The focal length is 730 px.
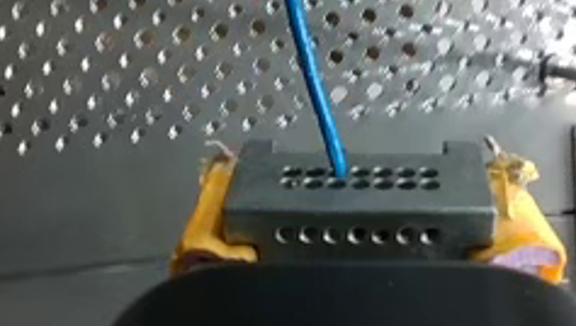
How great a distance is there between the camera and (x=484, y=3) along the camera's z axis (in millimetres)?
403

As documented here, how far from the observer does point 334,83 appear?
0.415m

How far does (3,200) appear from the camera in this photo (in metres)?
0.442

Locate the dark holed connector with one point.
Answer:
[356,200]

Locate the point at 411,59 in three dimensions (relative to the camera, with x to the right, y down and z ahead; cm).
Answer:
(7.0, -5.9, 41.0)

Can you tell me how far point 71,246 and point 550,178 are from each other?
11.18 inches

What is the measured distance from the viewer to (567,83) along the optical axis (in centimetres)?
40.6

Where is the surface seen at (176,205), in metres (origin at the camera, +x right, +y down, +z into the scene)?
(-0.065, 0.025, 0.436)

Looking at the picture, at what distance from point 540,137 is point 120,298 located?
266 mm

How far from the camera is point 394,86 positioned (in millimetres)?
414

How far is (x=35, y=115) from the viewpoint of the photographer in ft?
1.410

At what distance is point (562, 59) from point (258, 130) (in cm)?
17.8

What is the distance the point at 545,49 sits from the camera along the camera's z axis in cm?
40.4

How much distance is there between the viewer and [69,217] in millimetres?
442

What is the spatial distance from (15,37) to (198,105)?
0.103 m
